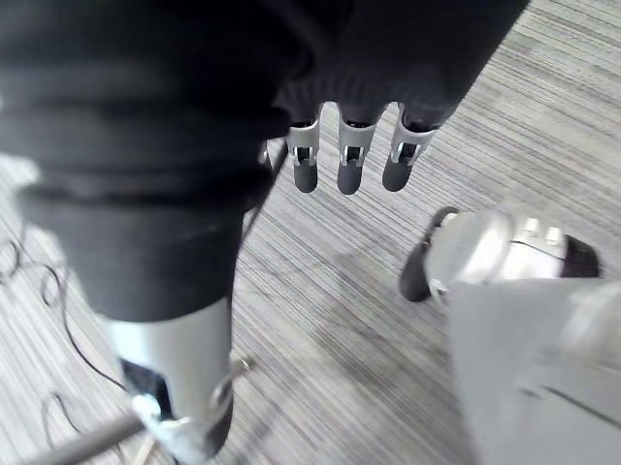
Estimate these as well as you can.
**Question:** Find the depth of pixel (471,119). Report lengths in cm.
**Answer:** 54.4 cm.

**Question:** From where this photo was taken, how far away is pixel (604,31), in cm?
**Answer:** 47.6 cm.

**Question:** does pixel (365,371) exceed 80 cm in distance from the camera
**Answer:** No.

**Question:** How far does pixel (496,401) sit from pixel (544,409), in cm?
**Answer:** 3.2 cm.

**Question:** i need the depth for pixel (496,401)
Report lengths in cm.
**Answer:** 16.3 cm.

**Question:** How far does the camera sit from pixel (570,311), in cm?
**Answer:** 14.1 cm.

